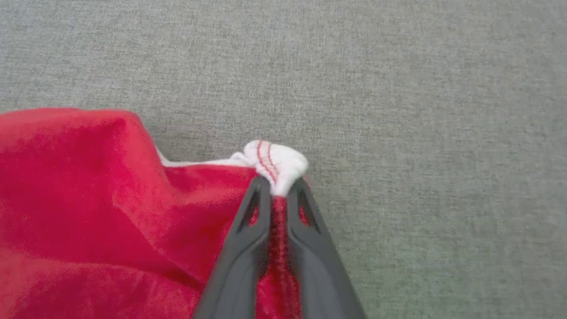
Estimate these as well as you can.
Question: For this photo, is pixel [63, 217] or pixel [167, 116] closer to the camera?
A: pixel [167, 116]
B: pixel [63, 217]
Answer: B

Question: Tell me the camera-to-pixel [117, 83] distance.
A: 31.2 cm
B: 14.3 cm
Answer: B

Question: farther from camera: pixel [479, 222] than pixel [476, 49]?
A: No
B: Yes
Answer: A

